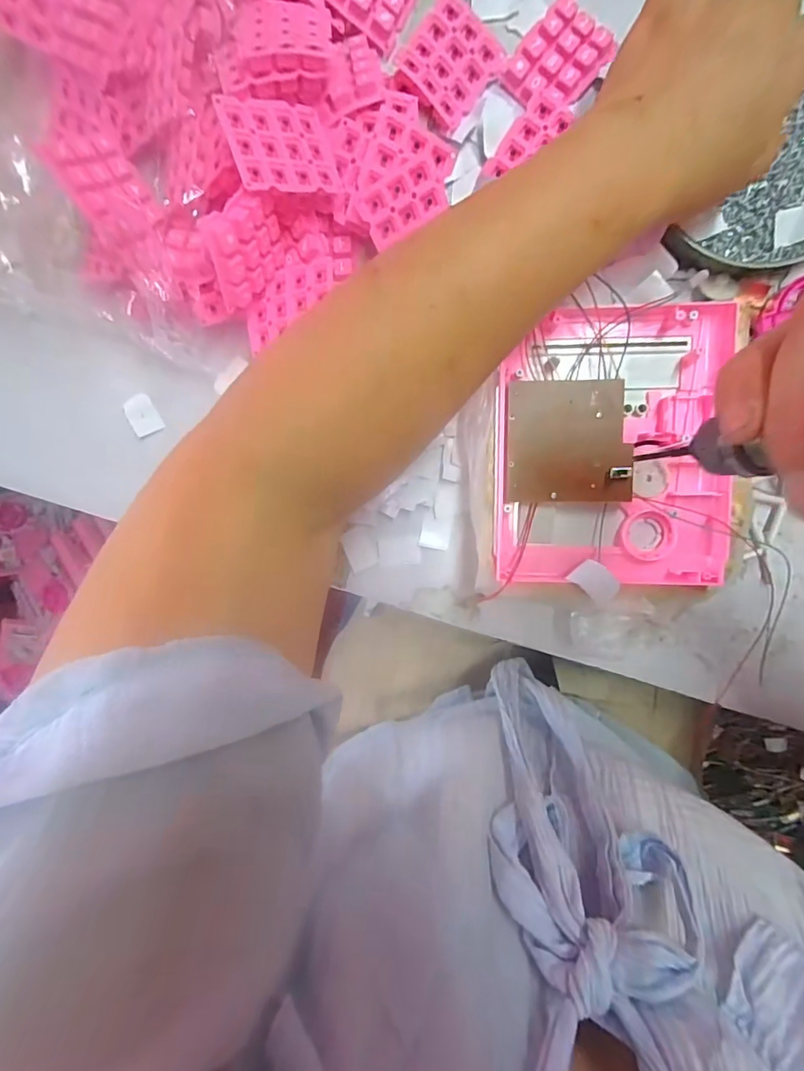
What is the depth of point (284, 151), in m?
0.26
